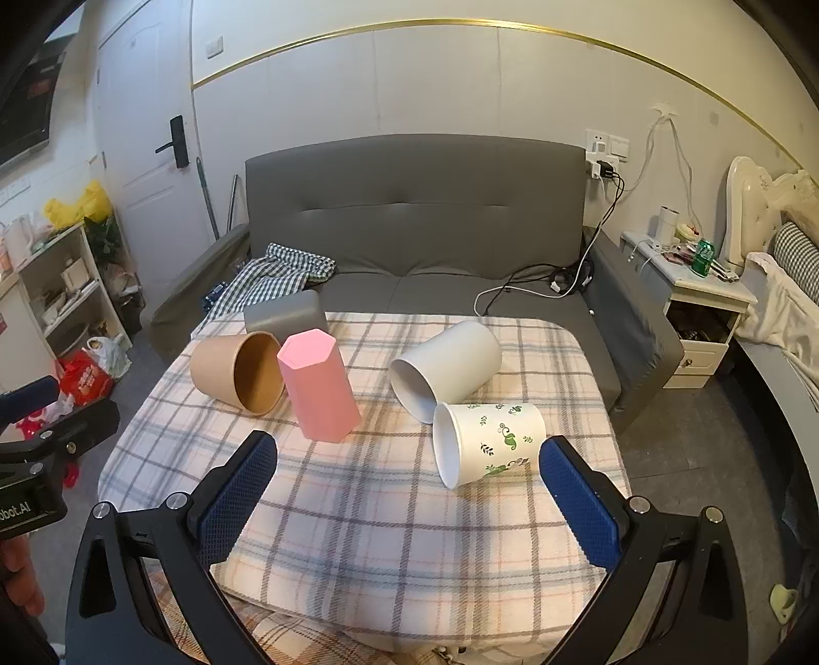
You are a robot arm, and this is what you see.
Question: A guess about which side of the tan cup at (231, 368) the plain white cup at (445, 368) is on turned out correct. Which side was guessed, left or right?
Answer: right

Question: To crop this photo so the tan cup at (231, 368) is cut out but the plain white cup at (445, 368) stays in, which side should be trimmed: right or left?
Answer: left

